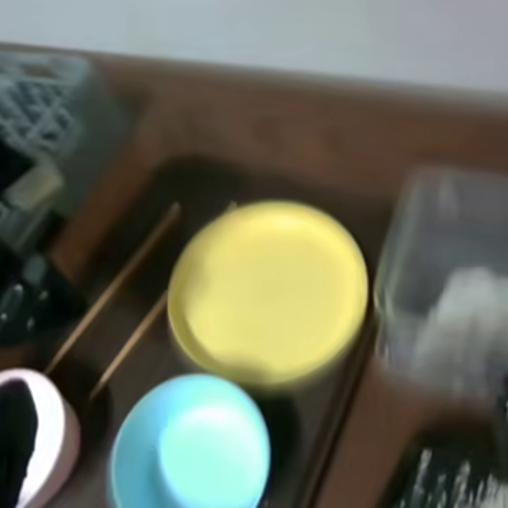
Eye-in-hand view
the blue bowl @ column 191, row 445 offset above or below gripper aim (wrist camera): Down: 23.4 centimetres
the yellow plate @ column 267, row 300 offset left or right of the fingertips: Right: 0.9 centimetres
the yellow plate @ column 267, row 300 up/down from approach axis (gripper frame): Down: 15.6 centimetres
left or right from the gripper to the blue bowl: Left
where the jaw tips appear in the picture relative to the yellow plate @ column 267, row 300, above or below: Below
